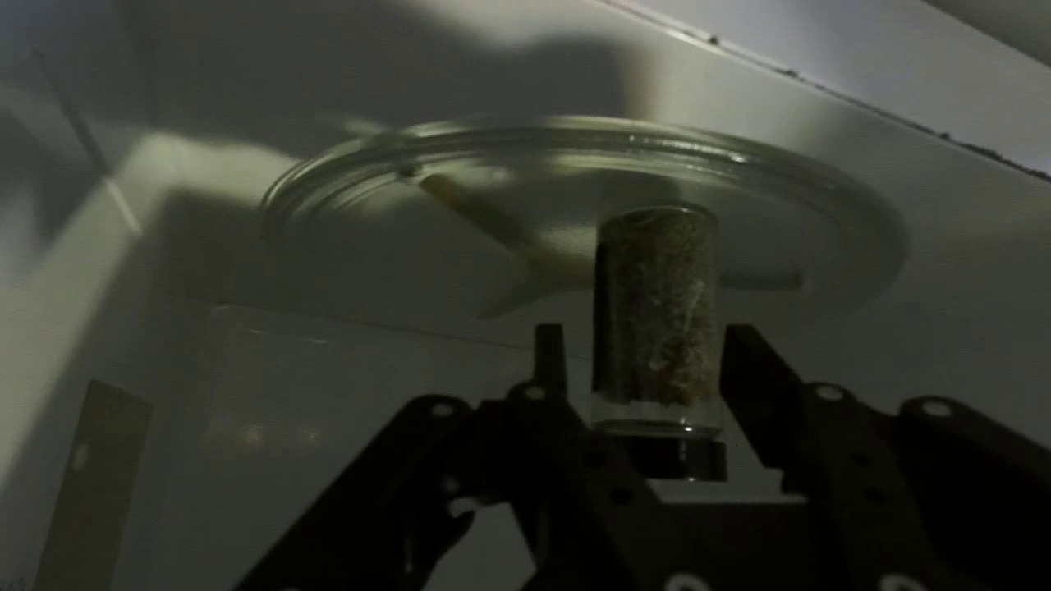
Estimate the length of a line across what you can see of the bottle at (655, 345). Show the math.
Physical size ≈ 9.4 cm
Edge pixels: (651, 209), (660, 479)
Size in the image = sqrt((660 - 651)^2 + (479 - 209)^2) = 270 px
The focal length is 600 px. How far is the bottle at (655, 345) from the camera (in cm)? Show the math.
Distance from the camera = focal length * physical size / size in the image = 600 * 9.4 / 270 = 20.9 cm
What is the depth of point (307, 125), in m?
0.177
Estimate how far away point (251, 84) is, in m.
0.159
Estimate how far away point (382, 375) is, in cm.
42.4
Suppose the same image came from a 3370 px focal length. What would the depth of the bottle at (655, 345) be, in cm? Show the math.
Distance from the camera = focal length * physical size / size in the image = 3370 * 9.4 / 270 = 117.3 cm
